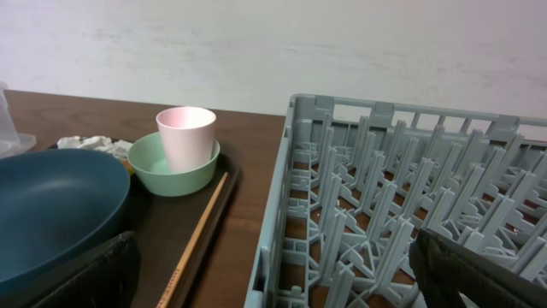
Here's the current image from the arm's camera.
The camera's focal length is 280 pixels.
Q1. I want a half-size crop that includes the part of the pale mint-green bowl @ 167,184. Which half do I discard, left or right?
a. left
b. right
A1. b.

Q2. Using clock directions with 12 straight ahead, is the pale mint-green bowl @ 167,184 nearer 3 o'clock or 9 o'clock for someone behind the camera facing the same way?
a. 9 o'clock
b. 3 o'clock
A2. a.

